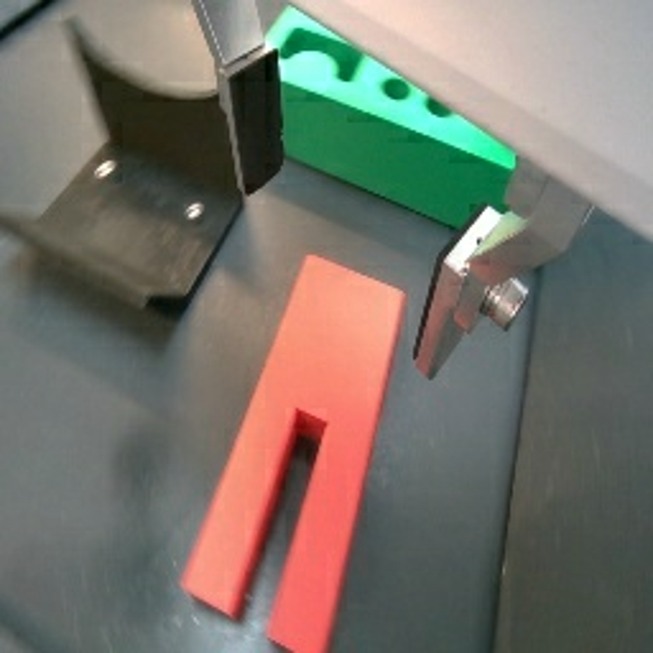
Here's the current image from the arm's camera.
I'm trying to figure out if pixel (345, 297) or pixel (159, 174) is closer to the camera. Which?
pixel (345, 297)
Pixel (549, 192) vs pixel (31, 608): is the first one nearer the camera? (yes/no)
yes
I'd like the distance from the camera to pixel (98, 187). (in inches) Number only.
11.2
